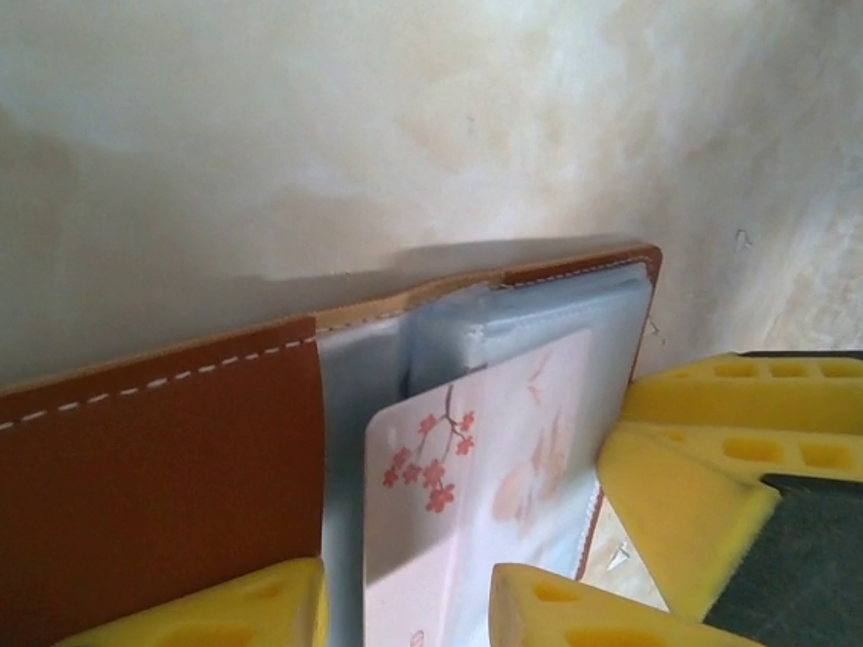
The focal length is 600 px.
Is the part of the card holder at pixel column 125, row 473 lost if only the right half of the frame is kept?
Yes.
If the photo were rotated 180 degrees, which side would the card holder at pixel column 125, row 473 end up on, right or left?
Right.
